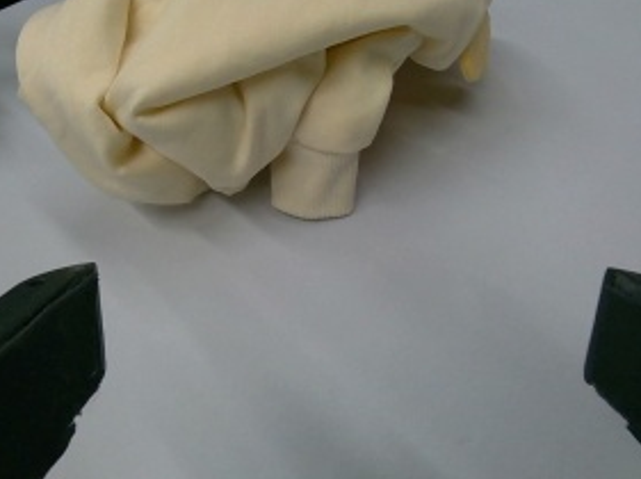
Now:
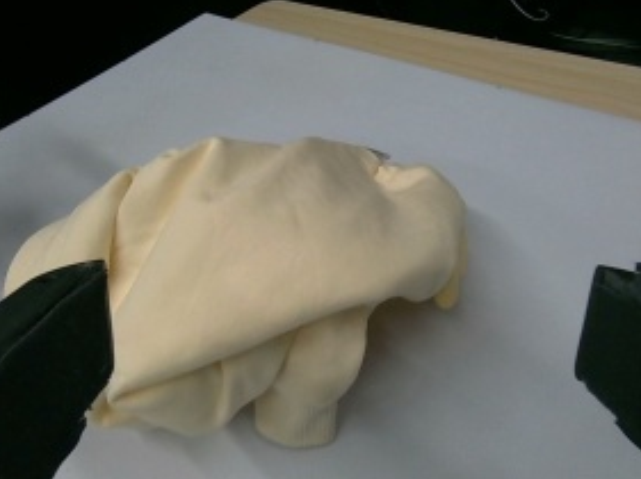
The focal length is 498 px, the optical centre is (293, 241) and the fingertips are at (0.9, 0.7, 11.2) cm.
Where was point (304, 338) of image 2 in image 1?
[330, 79]
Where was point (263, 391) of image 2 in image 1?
[282, 147]
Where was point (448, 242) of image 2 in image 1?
out of view
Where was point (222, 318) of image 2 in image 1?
[251, 26]
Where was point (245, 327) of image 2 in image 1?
[274, 36]
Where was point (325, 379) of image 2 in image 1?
[350, 118]
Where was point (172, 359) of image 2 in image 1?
[197, 67]
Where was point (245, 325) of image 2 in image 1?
[274, 33]
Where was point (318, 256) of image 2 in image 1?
out of view
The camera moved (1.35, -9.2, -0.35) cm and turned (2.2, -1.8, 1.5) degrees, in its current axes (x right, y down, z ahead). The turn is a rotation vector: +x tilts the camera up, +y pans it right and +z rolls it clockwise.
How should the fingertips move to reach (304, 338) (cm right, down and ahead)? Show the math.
In image 1: (330, 79)
Lens distortion: small
Corrected for the turn = (330, 79) rotated by (-2.2, 1.8, -1.5) degrees = (341, 98)
Disparity in y = 98 - 338 = -240 px
Pixels from centre = 98 - 241 = -143 px
Depth = (focal length * move down - pixels from centre * move ahead) / disparity = (498 * (-9.2) - (-143) * (-0.35)) / (-240) = (-4581.6 - 50.05) / (-240) = -4631.65 / (-240) = 19.3 cm
Right of the camera = (x - centre x) * depth / focal length = (304 - 293) * 19.3 / 498 = 0.4 cm
Down from the camera = (y - centre y) * depth / focal length = (338 - 241) * 19.3 / 498 = 3.8 cm
Offset = (right, down, depth) - fingertips = (0.4, 3.8, 19.3) - (0.9, 0.7, 11.2) = (-0.5, 3.1, 8.1) cm
Would closing now pinch that exact spot? no
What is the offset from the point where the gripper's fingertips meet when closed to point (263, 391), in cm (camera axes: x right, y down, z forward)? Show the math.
In image 1: (282, 147)
Lens distortion: small
Corrected for the turn = (282, 147) rotated by (-2.2, 1.8, -1.5) degrees = (295, 167)
Disparity in y = 167 - 391 = -224 px
Pixels from centre = 167 - 241 = -74 px
Depth = (focal length * move down - pixels from centre * move ahead) / disparity = (498 * (-9.2) - (-74) * (-0.35)) / (-224) = (-4581.6 - 25.9) / (-224) = -4607.5 / (-224) = 20.6 cm
Right of the camera = (x - centre x) * depth / focal length = (263 - 293) * 20.6 / 498 = -1.2 cm
Down from the camera = (y - centre y) * depth / focal length = (391 - 241) * 20.6 / 498 = 6.2 cm
Offset = (right, down, depth) - fingertips = (-1.2, 6.2, 20.6) - (0.9, 0.7, 11.2) = (-2.1, 5.5, 9.4) cm
Would closing now pinch that exact spot? no
